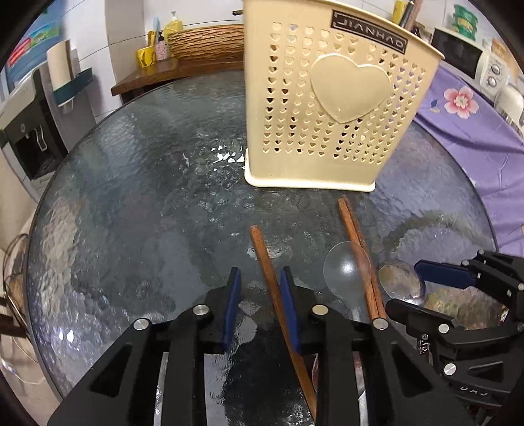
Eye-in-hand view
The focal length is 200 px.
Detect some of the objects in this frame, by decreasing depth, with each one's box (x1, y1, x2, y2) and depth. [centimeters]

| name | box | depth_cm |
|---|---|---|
| wooden chopstick | [337, 198, 380, 320] | 15.7 |
| wooden chopstick | [250, 225, 317, 420] | 14.7 |
| wooden chopstick | [342, 195, 387, 319] | 12.3 |
| cream plastic basket | [244, 0, 443, 191] | 10.1 |

